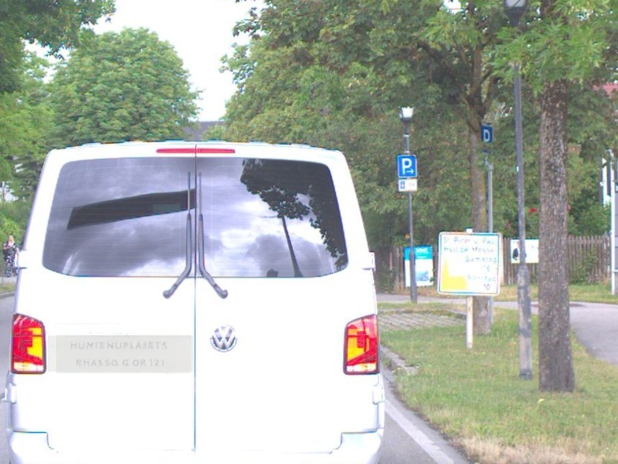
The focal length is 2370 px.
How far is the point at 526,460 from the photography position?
1581cm

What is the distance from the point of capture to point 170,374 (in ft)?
35.9

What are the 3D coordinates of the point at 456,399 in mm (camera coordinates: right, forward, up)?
(1294, 20830, -1454)

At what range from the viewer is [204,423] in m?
10.9

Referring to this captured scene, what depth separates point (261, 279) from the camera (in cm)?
1088

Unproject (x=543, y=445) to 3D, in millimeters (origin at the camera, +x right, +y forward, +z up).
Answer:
(1668, 16901, -1506)

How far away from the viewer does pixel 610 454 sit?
16.3 metres

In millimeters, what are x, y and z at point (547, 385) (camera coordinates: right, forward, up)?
(2262, 22547, -1441)

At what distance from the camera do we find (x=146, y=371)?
35.8 ft

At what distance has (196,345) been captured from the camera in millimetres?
10913

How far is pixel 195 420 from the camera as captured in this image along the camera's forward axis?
10.9m

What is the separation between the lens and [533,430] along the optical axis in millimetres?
18260
